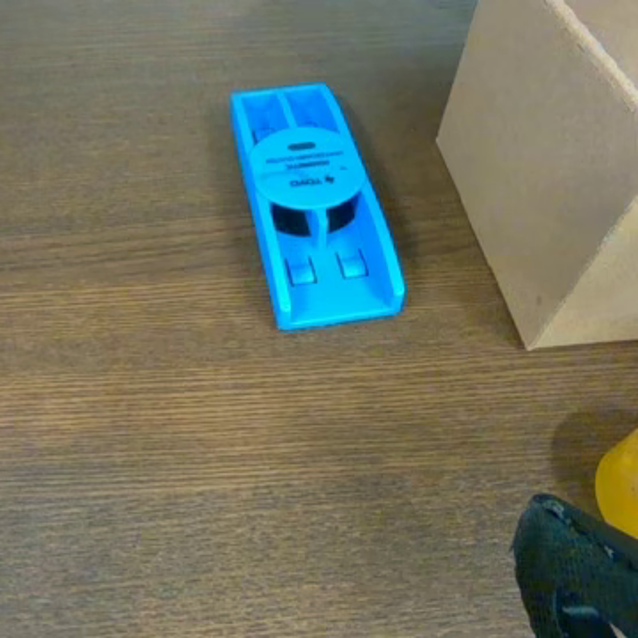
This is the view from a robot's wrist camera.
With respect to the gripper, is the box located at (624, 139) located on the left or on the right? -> Right.
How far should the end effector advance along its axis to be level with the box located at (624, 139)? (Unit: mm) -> 102 mm.
